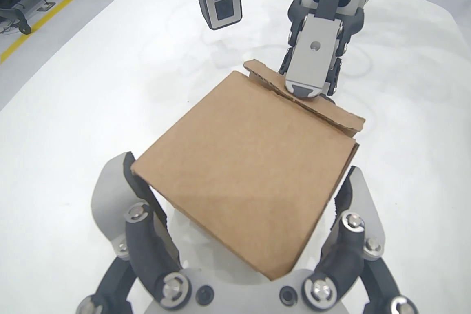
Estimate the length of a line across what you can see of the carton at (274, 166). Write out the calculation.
True size ≈ 8.7 cm
Edge pixels: (194, 105), (326, 207)
Size in the image = √((326 - 194)² + (207 - 105)²) = 167 px
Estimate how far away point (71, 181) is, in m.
0.16
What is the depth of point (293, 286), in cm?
5.8
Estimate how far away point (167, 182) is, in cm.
8.8
